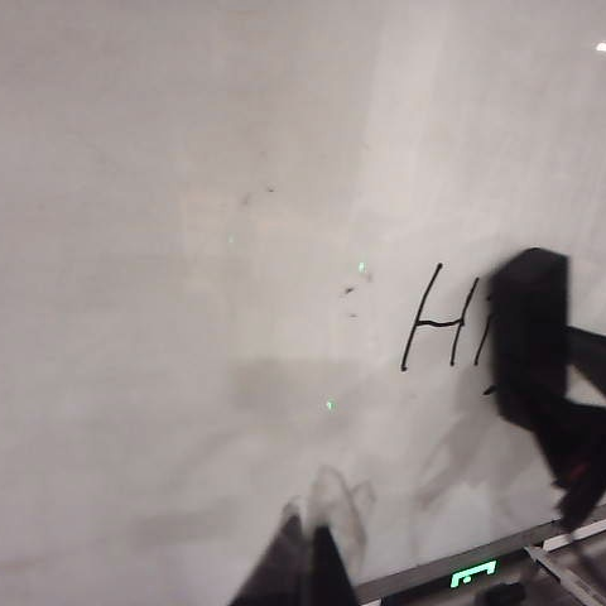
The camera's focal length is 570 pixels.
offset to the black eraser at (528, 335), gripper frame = right by 4 inches / down by 4 inches / forward by 10 inches
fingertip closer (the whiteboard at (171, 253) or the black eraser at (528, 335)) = the whiteboard
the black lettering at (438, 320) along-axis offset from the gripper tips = 10 inches
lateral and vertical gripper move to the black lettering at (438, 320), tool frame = right by 2 inches / down by 4 inches
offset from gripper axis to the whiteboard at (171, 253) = left by 3 inches / down by 1 inch
